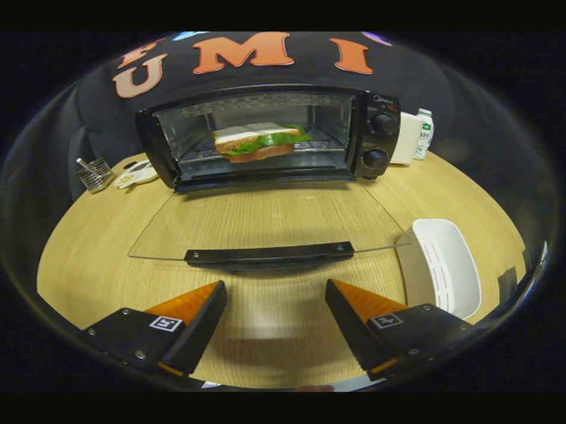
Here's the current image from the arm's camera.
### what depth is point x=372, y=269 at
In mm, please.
approximately 206 millimeters

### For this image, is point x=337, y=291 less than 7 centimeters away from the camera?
no

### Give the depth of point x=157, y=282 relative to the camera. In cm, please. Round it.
approximately 19 centimeters

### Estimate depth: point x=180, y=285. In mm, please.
approximately 187 millimeters

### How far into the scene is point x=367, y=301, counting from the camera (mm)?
approximately 103 millimeters

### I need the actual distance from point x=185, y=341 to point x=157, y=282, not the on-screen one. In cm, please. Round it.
approximately 17 centimeters

